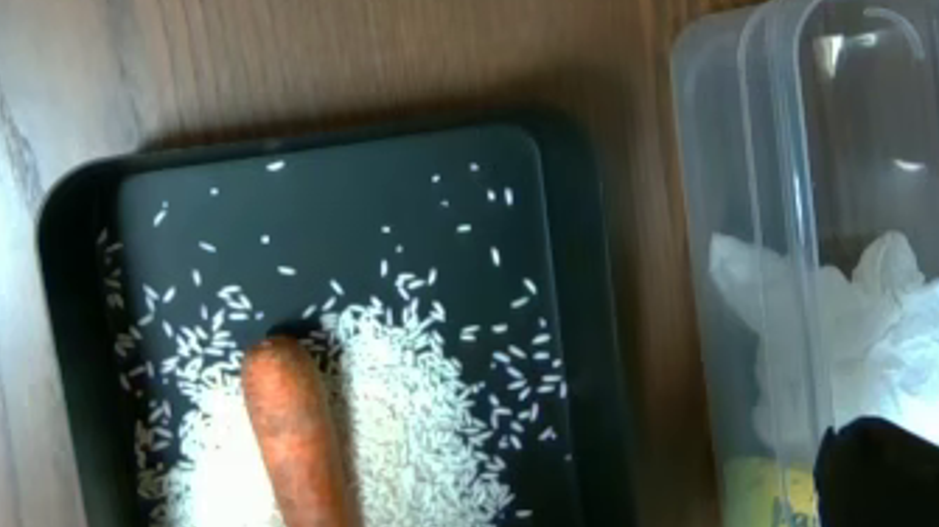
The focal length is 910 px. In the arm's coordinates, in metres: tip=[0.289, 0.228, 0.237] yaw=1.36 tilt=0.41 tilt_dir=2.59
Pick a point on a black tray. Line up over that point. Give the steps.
Black tray: at (309, 192)
Spot straight below the gripper: (295, 192)
Offset right in the picture ≈ 0.005 m
Offset up in the picture ≈ 0.000 m
Picture right, in the arm's axes = (cos(yaw), sin(yaw)) = (cos(1.36), sin(1.36)) = (0.209, 0.978)
Picture up, in the arm's axes = (-sin(yaw), cos(yaw)) = (-0.978, 0.209)
Move = offset right × picture right + offset up × picture up = 0.005 × (0.209, 0.978) + 0.000 × (-0.978, 0.209) = (0.001, 0.005) m
Target = tip + move = (0.289, 0.228) + (0.001, 0.005) = (0.290, 0.233) m
Distance to move = √(0.001² + 0.005²) = 0.005 m
Lined up before the move (within 0.02 m)? 0.005 < 0.02, so yes
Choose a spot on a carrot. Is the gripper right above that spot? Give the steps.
Carrot: at (284, 396)
Spot straight below the gripper: (295, 192)
Offset right in the picture ≈ -0.005 m
Offset up in the picture ≈ -0.069 m
Picture right, in the arm's axes = (cos(yaw), sin(yaw)) = (cos(1.36), sin(1.36)) = (0.209, 0.978)
Picture up, in the arm's axes = (-sin(yaw), cos(yaw)) = (-0.978, 0.209)
Move = offset right × picture right + offset up × picture up = -0.005 × (0.209, 0.978) + (-0.069) × (-0.978, 0.209) = (0.066, -0.019) m
Target = tip + move = (0.289, 0.228) + (0.066, -0.019) = (0.355, 0.209) m
Distance to move = √(0.066² + (-0.019)²) = 0.069 m
Lined up (within 0.02 m)? 0.069 ≥ 0.02, so no
